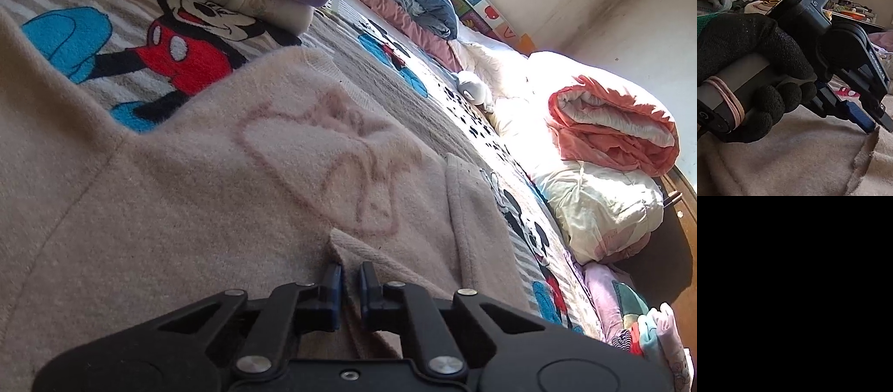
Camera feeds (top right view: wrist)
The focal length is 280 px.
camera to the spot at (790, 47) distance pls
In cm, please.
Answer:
approximately 22.2 centimetres
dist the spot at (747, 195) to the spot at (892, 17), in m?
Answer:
approximately 2.132 metres
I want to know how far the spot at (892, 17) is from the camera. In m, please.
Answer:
approximately 2.042 metres
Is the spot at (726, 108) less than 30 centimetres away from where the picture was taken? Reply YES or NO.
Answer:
YES
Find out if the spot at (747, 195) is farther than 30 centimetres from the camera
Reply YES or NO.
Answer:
NO
